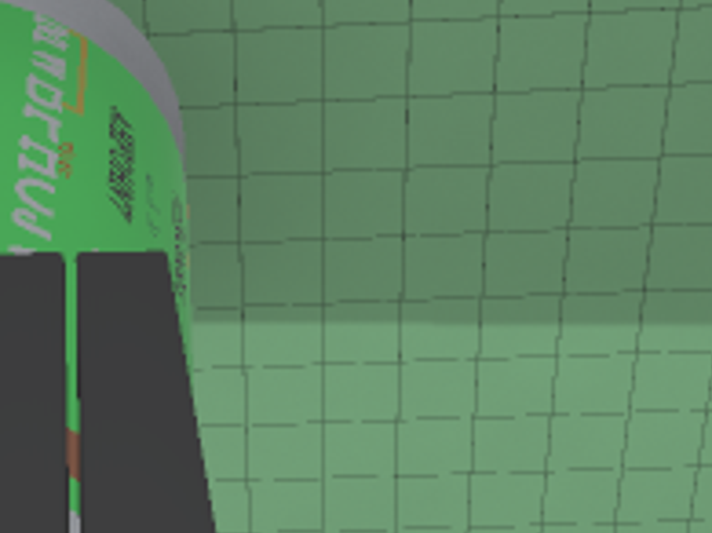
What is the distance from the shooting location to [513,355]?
281 mm

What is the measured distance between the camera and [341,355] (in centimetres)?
27.8

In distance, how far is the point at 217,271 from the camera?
26.6 cm

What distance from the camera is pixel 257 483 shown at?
29.3cm

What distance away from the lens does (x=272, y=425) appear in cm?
28.6
